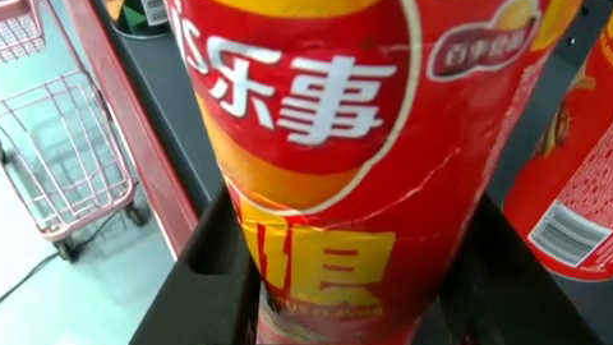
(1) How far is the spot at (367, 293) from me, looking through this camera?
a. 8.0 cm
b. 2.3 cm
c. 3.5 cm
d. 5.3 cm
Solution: a.
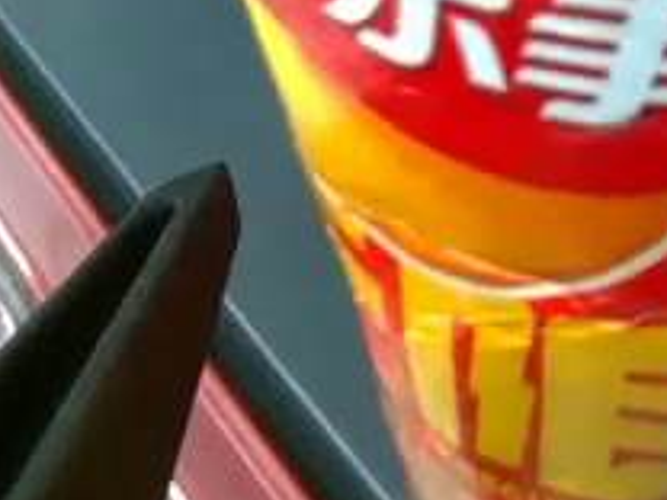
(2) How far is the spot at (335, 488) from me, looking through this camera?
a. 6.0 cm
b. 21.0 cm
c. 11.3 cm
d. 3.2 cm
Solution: b.
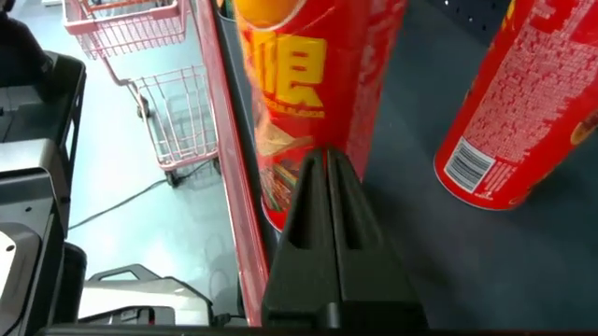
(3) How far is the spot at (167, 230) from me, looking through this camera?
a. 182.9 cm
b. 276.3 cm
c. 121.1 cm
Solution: c.
